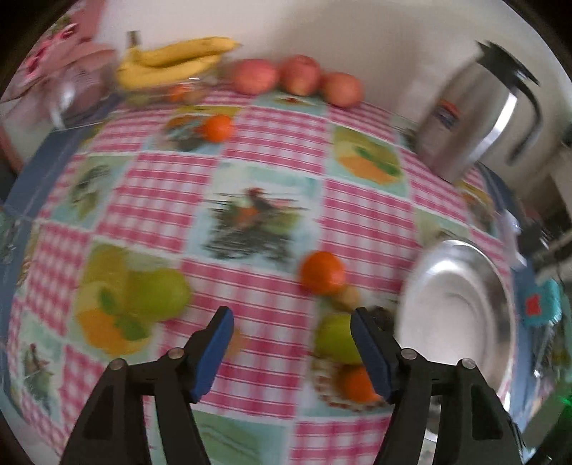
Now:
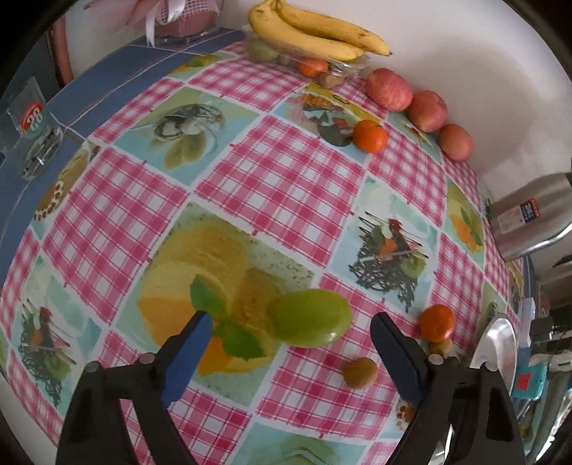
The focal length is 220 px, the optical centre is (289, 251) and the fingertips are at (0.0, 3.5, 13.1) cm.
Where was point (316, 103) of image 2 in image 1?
[178, 123]
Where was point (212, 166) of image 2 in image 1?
[104, 209]
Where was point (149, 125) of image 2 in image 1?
[68, 196]
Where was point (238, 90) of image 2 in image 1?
[120, 142]
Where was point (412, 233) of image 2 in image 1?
[279, 192]
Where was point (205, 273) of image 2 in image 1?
[106, 284]
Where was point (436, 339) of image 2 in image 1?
[325, 291]
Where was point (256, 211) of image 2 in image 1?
[130, 230]
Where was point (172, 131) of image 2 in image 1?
[81, 195]
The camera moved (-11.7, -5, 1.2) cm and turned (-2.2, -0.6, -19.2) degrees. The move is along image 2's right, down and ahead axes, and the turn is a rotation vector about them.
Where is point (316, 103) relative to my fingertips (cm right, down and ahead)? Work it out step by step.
Same point in image 1: (178, 123)
Lens distortion: too large to triangulate
Estimated depth ≈ 22.3 cm
Right of the camera ≈ 3.2 cm
Down from the camera ≈ -18.0 cm
From the fingertips = (right, down, depth) - fingertips = (3.2, -18.0, 22.3) - (0.0, 3.5, 13.1) = (3.2, -21.5, 9.2) cm
Would the fingertips close on that exact spot? no
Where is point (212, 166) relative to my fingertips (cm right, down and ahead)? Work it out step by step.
Same point in image 1: (104, 209)
Lens distortion: too large to triangulate
Estimated depth ≈ 16.8 cm
Right of the camera ≈ -6.6 cm
Down from the camera ≈ -7.2 cm
From the fingertips = (right, down, depth) - fingertips = (-6.6, -7.2, 16.8) - (0.0, 3.5, 13.1) = (-6.6, -10.7, 3.7) cm
Would the fingertips close on that exact spot? no
